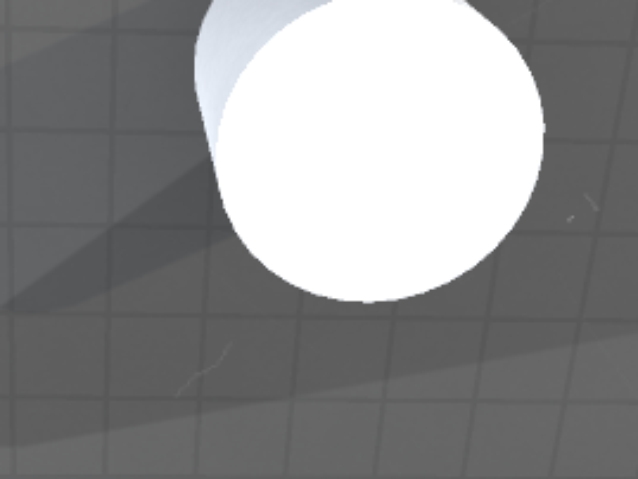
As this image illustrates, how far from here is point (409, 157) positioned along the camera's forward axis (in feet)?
0.326

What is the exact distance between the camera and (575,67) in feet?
0.416

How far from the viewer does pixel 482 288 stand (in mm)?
135

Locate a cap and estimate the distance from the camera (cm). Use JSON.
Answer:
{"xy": [364, 119], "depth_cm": 9.7}

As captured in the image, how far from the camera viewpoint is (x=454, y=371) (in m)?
0.139

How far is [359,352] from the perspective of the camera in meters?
0.136

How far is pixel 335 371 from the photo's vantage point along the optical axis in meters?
0.137

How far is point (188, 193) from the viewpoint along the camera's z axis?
126 mm

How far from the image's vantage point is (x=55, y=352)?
0.428 ft
